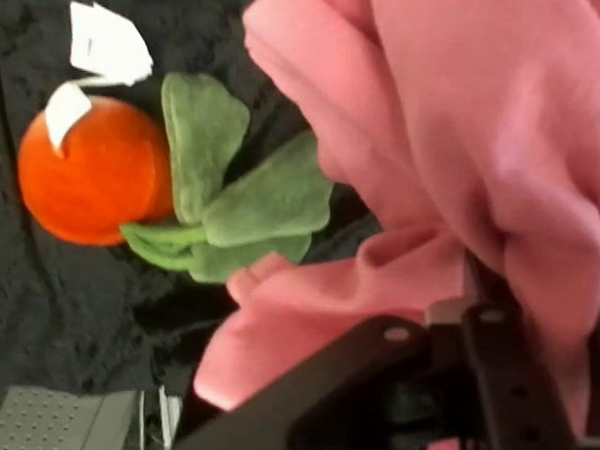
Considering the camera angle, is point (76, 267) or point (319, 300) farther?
point (76, 267)

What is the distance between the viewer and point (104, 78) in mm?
379

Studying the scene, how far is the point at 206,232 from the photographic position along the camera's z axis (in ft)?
1.170

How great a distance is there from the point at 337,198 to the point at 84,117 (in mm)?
147

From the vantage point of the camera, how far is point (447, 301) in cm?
13.9

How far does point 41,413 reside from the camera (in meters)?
1.288

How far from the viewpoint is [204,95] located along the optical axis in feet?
1.147

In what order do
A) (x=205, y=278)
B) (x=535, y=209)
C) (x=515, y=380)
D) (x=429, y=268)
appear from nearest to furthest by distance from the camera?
(x=515, y=380) < (x=535, y=209) < (x=429, y=268) < (x=205, y=278)

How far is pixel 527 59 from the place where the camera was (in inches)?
4.43

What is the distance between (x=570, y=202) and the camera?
117 millimetres

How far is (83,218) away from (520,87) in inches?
10.69

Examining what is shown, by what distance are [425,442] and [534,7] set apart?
80mm

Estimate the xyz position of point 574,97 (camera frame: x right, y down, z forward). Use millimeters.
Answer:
(48, -23, 114)

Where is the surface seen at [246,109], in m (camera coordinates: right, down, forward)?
(-0.029, -0.065, 0.383)

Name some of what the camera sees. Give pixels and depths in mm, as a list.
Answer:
- pink cloth [483, 45]: 114 mm
- red plush ball [95, 169]: 334 mm

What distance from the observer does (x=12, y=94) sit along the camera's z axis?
390mm

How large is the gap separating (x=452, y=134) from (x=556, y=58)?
0.022 meters

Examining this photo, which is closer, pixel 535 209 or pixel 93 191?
pixel 535 209
